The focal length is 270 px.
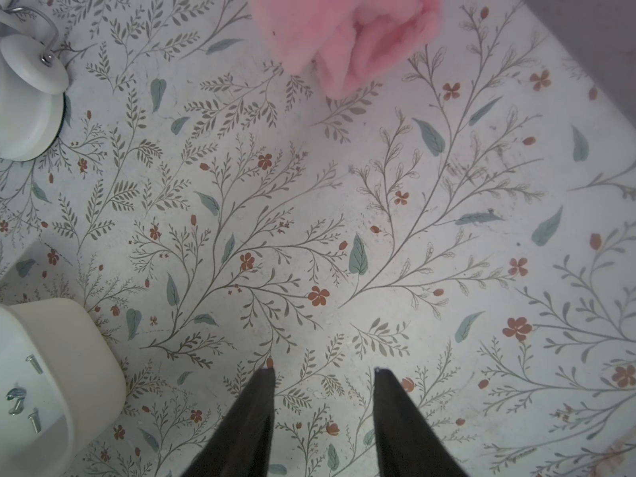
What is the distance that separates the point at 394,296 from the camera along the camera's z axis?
0.23 m

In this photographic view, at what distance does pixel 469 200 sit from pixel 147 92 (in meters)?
0.32

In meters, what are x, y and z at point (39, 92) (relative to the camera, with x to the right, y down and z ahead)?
(-0.281, -0.137, 0.271)

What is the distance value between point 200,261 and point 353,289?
0.15 meters

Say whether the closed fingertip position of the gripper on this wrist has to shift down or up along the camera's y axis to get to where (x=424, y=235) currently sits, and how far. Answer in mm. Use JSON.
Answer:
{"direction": "up", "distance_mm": 52}

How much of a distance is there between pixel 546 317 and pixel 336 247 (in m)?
0.17

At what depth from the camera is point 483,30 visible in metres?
0.20

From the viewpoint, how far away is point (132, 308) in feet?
0.96

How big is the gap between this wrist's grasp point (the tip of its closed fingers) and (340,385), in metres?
0.17

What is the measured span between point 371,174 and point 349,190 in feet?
0.07

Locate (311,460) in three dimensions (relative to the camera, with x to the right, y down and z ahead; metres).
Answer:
(-0.006, 0.196, 0.257)

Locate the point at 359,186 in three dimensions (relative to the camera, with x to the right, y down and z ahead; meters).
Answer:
(0.037, -0.043, 0.231)

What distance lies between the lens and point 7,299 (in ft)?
1.10

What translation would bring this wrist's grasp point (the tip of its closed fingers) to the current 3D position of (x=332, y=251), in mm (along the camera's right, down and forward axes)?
(11, -38, 144)

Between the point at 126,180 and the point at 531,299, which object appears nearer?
the point at 531,299

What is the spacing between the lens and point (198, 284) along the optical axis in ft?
0.90

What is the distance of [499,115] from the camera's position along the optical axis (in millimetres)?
205

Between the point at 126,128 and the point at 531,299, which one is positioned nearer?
the point at 531,299

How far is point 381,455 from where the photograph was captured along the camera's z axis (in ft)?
0.29

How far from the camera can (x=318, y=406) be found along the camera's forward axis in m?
0.25

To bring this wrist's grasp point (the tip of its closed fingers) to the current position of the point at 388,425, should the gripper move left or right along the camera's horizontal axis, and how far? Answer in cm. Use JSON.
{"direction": "right", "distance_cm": 1.8}

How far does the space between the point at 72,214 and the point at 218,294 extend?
19.7cm

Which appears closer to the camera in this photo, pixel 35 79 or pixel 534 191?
pixel 534 191

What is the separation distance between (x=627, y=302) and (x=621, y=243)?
0.04m

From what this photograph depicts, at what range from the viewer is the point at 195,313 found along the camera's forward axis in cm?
27.6
